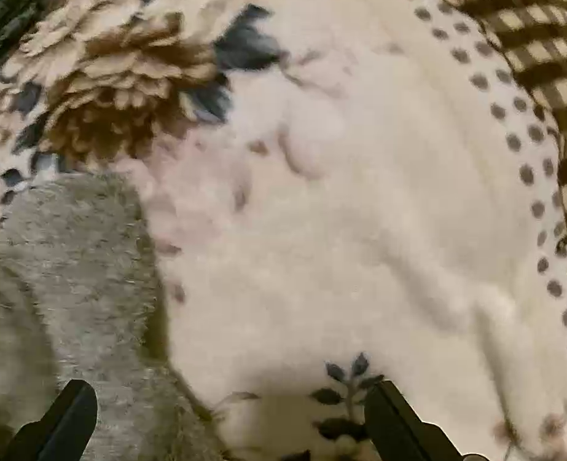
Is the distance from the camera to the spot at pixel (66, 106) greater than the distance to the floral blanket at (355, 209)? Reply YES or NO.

YES.

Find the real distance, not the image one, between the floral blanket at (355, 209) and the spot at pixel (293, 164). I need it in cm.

4.6cm.

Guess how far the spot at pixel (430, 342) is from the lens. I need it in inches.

7.9in.

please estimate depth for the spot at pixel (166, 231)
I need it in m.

0.239m.

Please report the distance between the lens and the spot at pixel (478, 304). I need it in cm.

19.9cm.

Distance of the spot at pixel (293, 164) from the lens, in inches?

9.0in.

